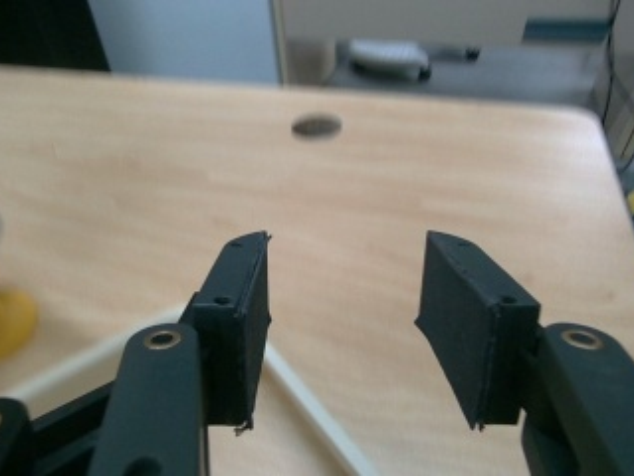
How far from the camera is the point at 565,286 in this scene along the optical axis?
0.823 feet

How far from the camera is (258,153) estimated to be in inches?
15.04

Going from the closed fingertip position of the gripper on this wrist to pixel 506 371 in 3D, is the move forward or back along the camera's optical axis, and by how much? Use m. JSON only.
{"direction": "back", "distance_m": 0.038}

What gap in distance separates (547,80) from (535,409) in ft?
6.882

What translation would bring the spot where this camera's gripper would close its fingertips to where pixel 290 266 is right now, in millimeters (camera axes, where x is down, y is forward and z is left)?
(12, 162, 24)

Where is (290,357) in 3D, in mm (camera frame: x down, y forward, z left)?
(63, 226, 14)

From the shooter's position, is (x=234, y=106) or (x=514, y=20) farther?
(x=514, y=20)

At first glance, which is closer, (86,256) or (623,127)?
(86,256)

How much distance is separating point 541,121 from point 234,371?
41.1cm

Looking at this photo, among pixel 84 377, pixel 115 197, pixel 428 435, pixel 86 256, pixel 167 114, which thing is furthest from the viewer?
pixel 167 114

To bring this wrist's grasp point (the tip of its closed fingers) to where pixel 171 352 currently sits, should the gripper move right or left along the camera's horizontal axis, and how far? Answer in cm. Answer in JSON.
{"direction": "left", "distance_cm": 2.9}

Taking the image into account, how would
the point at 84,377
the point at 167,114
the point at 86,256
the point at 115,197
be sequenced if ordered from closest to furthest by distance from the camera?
the point at 84,377 → the point at 86,256 → the point at 115,197 → the point at 167,114

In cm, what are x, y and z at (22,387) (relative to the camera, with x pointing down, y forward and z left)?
(7.7, 21.8, 15.2)

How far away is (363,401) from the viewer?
205 millimetres

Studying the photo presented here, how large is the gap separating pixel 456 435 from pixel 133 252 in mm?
227

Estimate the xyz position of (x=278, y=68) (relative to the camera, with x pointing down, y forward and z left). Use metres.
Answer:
(-0.621, 1.571, 0.142)

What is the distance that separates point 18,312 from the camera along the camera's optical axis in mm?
241

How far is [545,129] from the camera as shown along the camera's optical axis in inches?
15.09

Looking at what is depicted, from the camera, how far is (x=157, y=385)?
0.057 meters

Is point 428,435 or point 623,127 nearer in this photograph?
point 428,435

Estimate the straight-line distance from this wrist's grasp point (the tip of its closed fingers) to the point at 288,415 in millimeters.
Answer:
120

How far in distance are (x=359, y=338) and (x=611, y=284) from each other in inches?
5.93

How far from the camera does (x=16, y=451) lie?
0.051 meters

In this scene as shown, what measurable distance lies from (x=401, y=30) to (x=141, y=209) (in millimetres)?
1284

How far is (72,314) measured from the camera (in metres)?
0.255

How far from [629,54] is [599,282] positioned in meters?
1.314

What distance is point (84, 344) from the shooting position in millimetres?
239
